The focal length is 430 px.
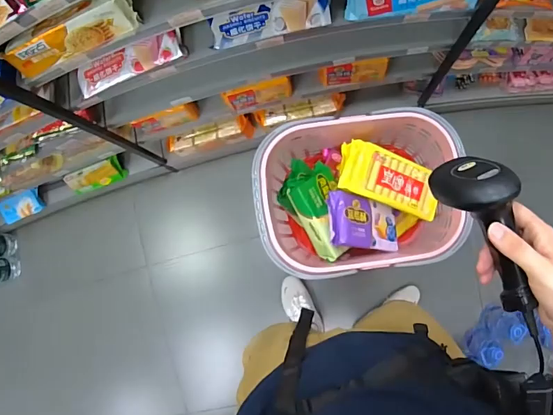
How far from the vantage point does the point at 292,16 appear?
2.559ft

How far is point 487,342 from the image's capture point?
4.147 feet

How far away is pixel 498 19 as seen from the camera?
92.0 centimetres

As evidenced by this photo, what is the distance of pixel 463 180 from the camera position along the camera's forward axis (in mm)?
377

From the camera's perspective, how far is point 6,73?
0.691 m

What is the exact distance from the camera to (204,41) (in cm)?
84.0

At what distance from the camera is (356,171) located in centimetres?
82.3

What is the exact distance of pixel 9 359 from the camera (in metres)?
1.878
